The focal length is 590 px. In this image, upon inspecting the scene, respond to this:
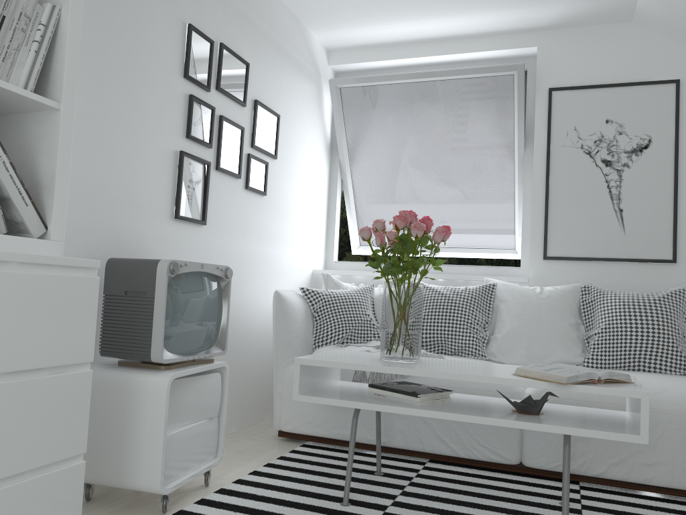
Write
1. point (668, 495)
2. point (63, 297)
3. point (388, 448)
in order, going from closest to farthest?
point (63, 297)
point (668, 495)
point (388, 448)

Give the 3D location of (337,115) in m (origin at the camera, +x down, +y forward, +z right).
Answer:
(-1.00, 4.19, -0.04)

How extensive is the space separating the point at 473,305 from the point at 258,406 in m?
1.35

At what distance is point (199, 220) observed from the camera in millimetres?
2794

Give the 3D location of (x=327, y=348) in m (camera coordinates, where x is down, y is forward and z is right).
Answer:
(0.47, 3.10, -0.08)

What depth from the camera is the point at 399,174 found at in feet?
14.0

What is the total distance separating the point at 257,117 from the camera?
3.29 m

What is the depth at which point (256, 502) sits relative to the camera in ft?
6.99

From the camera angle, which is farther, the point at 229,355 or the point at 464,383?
the point at 229,355

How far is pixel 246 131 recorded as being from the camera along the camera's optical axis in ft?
10.5

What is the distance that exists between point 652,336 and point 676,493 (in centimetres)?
75

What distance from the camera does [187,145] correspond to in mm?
2710

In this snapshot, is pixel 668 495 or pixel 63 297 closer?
pixel 63 297

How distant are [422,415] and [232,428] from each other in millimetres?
1434

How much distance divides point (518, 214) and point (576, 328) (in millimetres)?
1174

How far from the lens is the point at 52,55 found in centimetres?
168

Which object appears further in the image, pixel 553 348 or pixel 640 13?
pixel 640 13

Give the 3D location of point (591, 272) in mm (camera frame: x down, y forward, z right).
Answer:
(90, 3553, 1485)

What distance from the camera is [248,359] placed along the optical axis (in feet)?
10.8

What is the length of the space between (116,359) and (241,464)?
76 cm

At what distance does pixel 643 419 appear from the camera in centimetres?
183

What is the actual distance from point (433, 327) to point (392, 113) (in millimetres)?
1592

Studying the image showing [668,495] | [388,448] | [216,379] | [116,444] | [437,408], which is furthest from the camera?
[388,448]
